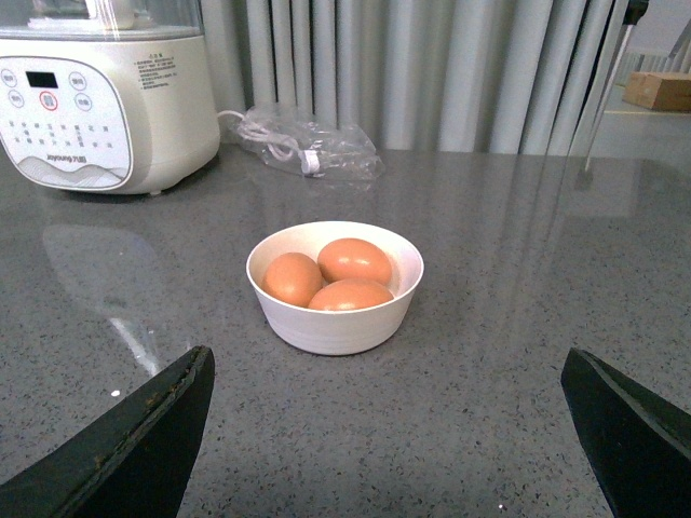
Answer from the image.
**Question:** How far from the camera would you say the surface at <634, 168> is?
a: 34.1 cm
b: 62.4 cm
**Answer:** b: 62.4 cm

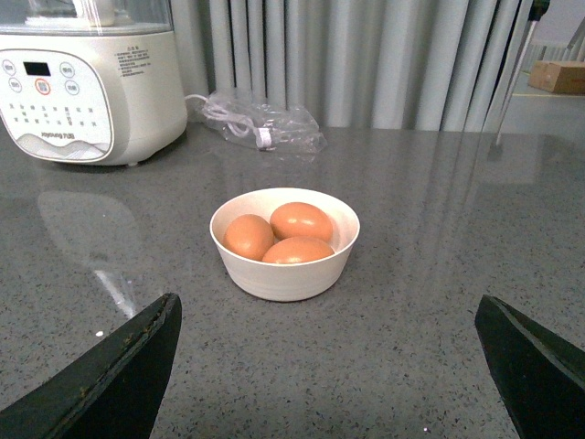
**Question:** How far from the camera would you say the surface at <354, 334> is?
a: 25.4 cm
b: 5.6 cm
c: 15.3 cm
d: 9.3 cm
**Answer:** a: 25.4 cm

